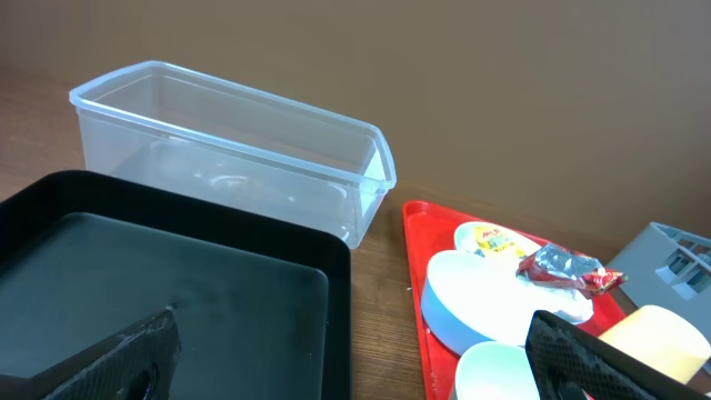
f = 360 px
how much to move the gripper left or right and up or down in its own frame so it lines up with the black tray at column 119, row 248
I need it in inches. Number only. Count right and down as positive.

[-8.0, 3.9]

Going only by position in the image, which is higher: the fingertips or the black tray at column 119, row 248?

the black tray at column 119, row 248

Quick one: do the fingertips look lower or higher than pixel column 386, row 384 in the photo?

higher

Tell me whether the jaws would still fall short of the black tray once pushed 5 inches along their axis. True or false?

true

